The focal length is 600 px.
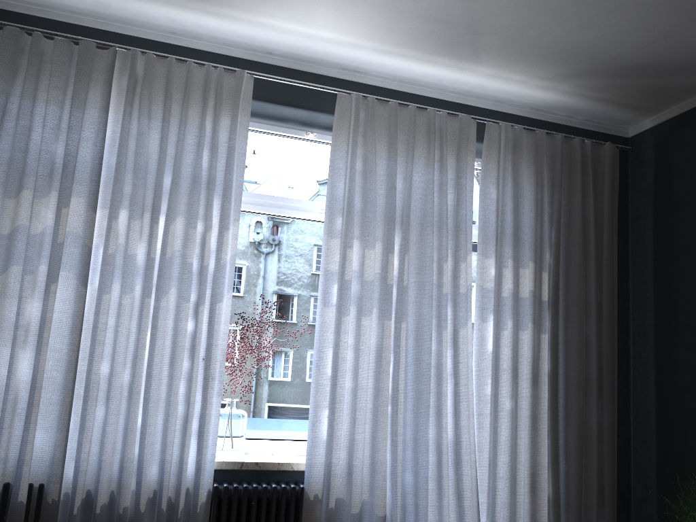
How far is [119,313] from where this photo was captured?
8.95ft

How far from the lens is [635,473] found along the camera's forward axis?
363 cm

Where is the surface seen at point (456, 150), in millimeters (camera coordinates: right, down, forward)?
(612, -678, 3401)

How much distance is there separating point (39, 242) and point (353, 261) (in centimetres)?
148

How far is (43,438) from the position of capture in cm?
264

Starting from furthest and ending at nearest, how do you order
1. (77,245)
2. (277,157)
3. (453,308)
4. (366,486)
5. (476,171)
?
(476,171)
(277,157)
(453,308)
(366,486)
(77,245)

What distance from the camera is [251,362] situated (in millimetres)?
3292

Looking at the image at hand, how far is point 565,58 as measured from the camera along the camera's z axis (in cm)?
316

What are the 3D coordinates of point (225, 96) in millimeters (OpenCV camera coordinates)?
(-622, -884, 3054)

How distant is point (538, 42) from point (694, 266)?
1.54 meters

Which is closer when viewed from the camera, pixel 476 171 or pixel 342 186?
pixel 342 186

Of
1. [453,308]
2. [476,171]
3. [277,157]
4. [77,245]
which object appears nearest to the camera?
[77,245]

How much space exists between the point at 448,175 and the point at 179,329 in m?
1.68

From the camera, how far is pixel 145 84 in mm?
2892

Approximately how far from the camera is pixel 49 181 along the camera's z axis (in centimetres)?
277

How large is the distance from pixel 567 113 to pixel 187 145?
7.77 ft

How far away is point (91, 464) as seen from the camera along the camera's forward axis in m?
2.65

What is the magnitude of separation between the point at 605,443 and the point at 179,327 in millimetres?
2409

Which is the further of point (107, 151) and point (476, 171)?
point (476, 171)

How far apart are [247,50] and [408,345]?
1811 mm

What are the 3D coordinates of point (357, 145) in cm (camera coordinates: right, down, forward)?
(5, -67, 322)

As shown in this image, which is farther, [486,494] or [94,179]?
[486,494]

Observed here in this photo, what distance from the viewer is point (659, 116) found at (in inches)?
147
